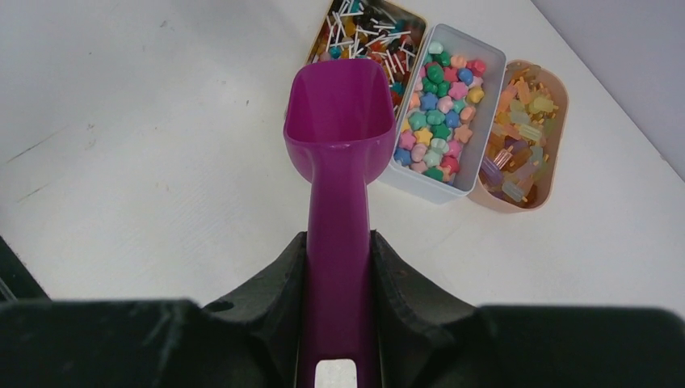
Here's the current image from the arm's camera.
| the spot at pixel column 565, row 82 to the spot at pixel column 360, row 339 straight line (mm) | 541 |
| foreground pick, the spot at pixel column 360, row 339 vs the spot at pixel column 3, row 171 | spot at pixel column 360, row 339 |
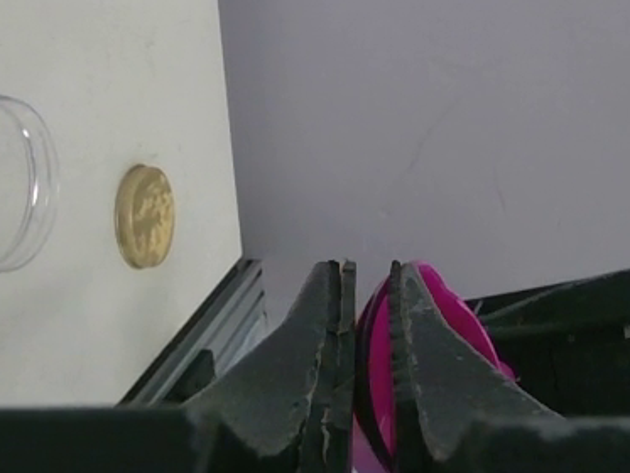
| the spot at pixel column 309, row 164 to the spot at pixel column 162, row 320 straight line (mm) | 312 |
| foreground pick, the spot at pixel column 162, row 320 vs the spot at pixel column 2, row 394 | spot at pixel column 2, row 394 |
